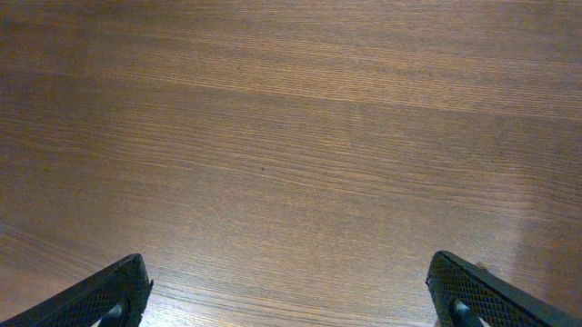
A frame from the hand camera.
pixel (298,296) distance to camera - 342 mm.
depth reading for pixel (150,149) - 384 mm.
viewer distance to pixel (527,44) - 314 mm.
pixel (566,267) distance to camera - 298 mm.
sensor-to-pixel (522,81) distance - 313 mm.
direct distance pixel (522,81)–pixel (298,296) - 342 mm.
